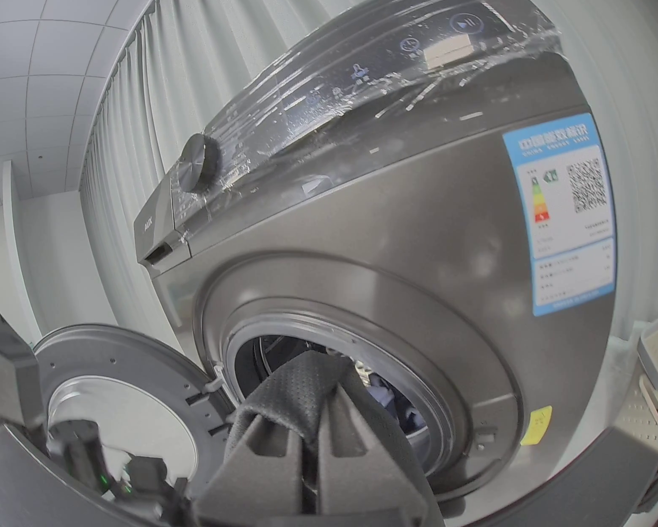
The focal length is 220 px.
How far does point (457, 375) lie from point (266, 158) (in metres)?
0.221

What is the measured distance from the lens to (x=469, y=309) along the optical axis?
0.130 meters

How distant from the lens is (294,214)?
15.9 cm

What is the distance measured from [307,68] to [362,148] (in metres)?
0.073

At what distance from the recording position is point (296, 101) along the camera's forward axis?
0.127 meters

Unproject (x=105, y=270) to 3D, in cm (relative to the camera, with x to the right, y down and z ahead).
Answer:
(-304.8, 12.5, 211.0)

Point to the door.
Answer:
(117, 389)

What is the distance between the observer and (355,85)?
107 millimetres

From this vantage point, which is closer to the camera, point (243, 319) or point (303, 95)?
point (303, 95)

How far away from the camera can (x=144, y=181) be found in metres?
1.098

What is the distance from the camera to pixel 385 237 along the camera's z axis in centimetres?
13.8

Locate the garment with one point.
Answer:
(292, 384)

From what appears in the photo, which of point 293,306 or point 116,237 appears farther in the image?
point 116,237

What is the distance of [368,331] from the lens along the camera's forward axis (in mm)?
179

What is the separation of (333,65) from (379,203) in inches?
3.77

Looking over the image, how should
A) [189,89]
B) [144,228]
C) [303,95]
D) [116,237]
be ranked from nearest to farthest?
[303,95], [144,228], [189,89], [116,237]

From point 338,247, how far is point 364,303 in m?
0.050

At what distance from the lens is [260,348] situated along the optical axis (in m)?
0.363

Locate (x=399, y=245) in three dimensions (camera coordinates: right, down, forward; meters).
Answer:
(0.045, -0.011, 0.136)
